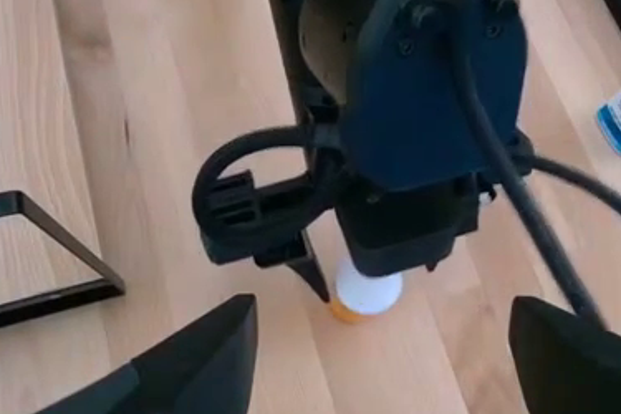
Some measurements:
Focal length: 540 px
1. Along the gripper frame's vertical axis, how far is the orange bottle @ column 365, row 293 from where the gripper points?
Down 106 mm
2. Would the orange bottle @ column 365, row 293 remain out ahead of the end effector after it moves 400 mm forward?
No
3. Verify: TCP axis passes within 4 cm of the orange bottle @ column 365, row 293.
No
